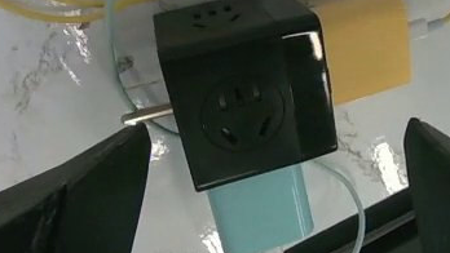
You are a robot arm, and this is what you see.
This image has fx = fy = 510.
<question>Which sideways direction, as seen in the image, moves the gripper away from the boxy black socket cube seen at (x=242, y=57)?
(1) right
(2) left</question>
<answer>(1) right</answer>
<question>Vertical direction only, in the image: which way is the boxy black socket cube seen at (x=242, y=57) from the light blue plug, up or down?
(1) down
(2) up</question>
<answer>(2) up</answer>
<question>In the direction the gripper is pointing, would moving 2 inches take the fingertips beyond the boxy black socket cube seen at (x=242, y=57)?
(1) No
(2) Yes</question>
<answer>(2) Yes</answer>
